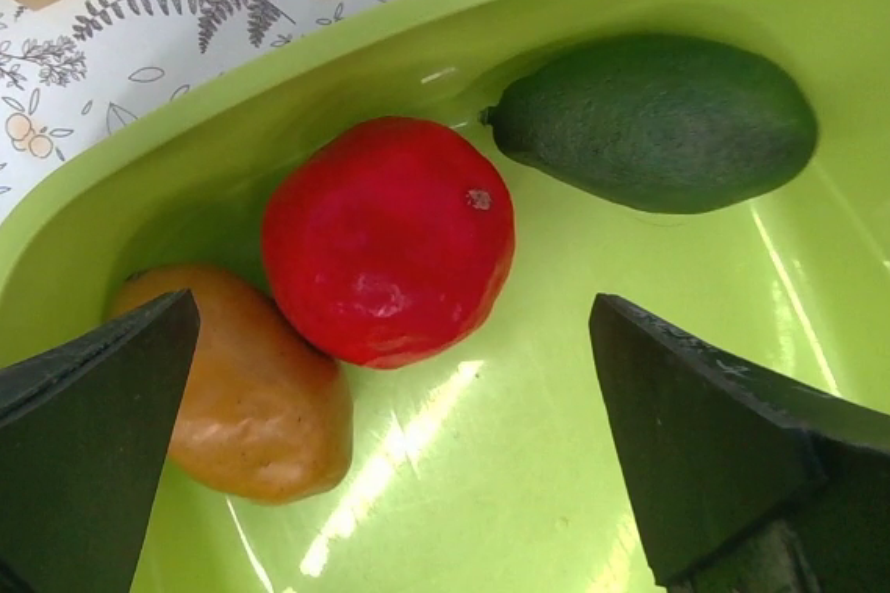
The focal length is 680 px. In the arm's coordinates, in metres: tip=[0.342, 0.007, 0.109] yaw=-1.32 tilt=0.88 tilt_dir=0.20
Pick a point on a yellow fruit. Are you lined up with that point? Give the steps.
Yellow fruit: pixel (261, 435)
Where the gripper would land, going straight down: (386, 298)
Gap right in the image ≈ -0.034 m
Gap up in the image ≈ -0.040 m
Image right, in the arm's axes = (cos(yaw), sin(yaw)) = (cos(-1.32), sin(-1.32)) = (0.248, -0.969)
Image up, in the arm's axes = (-sin(yaw), cos(yaw)) = (0.969, 0.248)
Move = gap right × image right + gap up × image up = -0.034 × (0.248, -0.969) + (-0.040) × (0.969, 0.248) = (-0.047, 0.023) m
New position = tip + move = (0.342, 0.007) + (-0.047, 0.023) = (0.295, 0.030) m
Distance to move = √((-0.047)² + 0.023²) = 0.052 m
Lined up (within 0.02 m)? 0.052 ≥ 0.02, so no
